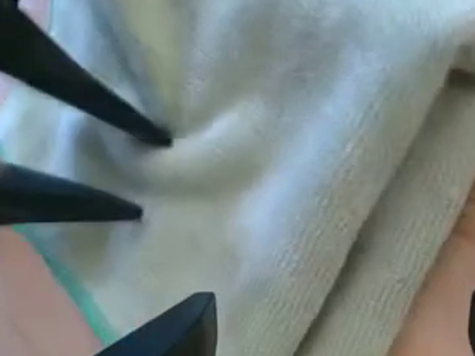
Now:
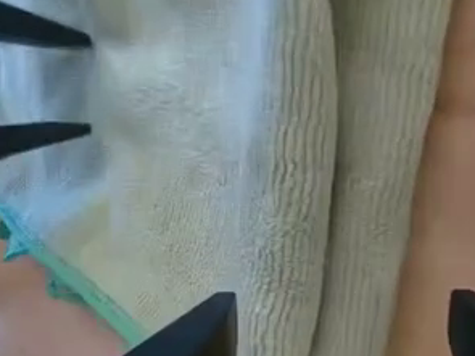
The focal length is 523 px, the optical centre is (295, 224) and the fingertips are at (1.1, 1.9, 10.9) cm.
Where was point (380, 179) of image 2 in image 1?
[396, 272]
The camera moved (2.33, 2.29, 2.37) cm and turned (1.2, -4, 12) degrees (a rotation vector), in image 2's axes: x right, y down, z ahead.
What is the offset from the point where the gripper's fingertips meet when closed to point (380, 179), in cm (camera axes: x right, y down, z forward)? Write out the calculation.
Same point in image 1: (396, 272)
Lens distortion: small
Without the rotation = (396, 272) rotated by (-1.2, 4, -12) degrees = (444, 258)
Shift in y = 258 - 179 = 79 px
Pixels from centre = 258 - 224 = 34 px
Depth = (focal length * move down - pixels from centre * move ahead) / shift = (523 * 2.29 - 34 * 2.37) / 79 = (1197.67 - 80.58) / 79 = 1117.09 / 79 = 14.1 cm
Right of the camera = (x - centre x) * depth / focal length = (380 - 295) * 14.1 / 523 = 2.3 cm
Down from the camera = (y - centre y) * depth / focal length = (179 - 224) * 14.1 / 523 = -1.2 cm
Offset = (right, down, depth) - fingertips = (2.3, -1.2, 14.1) - (1.1, 1.9, 10.9) = (1.2, -3.1, 3.2) cm
Would the fingertips close on that exact spot? no
